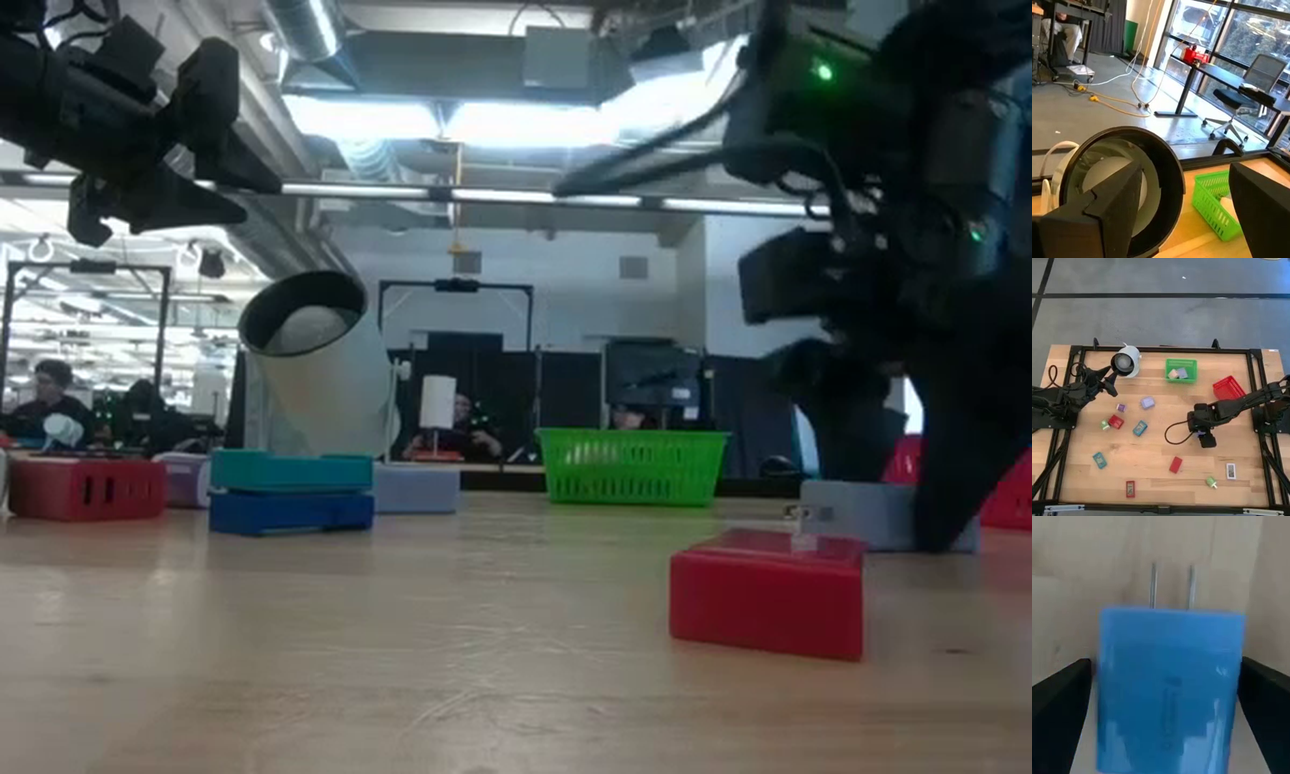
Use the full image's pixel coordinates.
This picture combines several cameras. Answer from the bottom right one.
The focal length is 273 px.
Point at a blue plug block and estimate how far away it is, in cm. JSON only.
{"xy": [1169, 687], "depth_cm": 9.1}
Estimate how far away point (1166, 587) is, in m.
0.107
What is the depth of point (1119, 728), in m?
0.092
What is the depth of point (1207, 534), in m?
0.105
